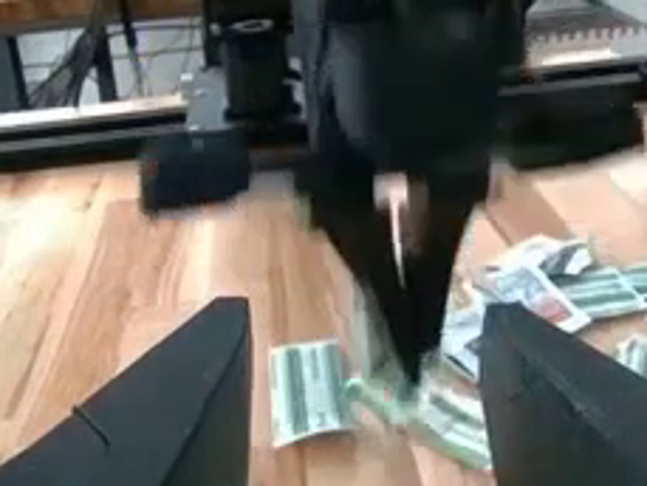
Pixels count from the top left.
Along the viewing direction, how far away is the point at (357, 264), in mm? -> Somewhere near 347 millimeters.
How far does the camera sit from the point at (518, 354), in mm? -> That's 93 millimeters.
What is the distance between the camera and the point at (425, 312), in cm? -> 35.2 centimeters.
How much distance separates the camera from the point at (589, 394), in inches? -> 3.2 inches.
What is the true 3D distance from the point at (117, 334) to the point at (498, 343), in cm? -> That's roughly 41.6 centimeters.
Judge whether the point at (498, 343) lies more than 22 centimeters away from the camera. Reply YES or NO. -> NO
